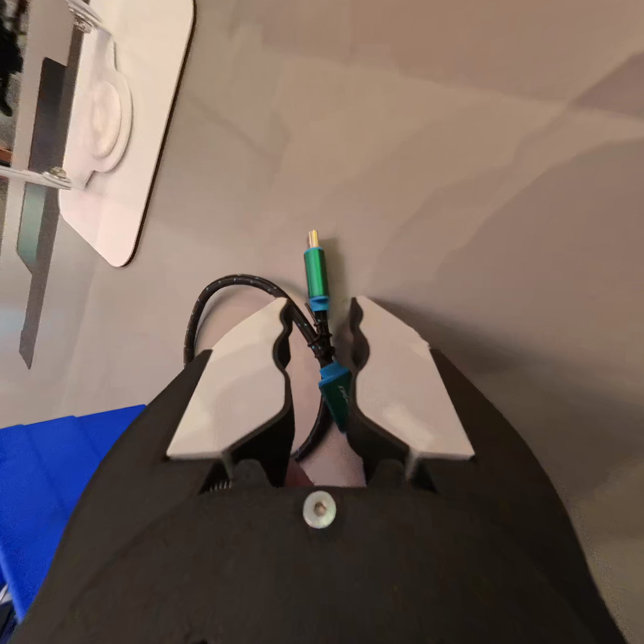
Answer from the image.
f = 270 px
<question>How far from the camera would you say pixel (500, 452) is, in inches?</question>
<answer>2.4 inches.</answer>
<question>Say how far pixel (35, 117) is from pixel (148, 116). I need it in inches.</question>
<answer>10.5 inches.</answer>
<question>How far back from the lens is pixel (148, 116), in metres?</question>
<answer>0.221 metres.</answer>
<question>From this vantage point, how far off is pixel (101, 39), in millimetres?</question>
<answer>240 millimetres.</answer>
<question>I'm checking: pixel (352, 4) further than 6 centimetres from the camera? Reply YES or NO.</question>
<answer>YES.</answer>
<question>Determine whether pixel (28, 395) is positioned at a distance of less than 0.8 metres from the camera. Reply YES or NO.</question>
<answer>YES.</answer>
